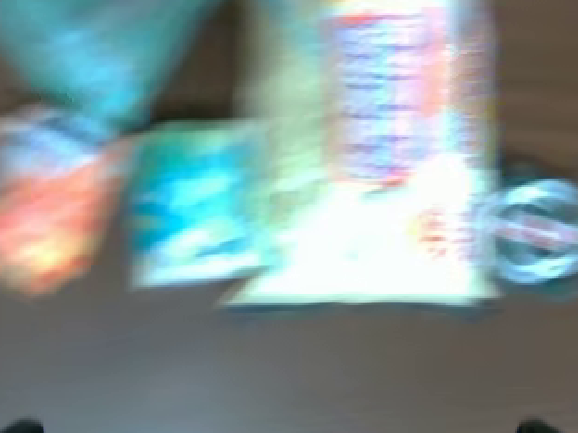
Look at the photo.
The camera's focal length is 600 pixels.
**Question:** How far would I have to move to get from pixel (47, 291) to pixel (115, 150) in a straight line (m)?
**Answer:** approximately 0.080 m

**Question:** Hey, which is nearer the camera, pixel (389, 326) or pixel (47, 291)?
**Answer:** pixel (47, 291)

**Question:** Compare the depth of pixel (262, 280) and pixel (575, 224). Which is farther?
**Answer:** pixel (575, 224)

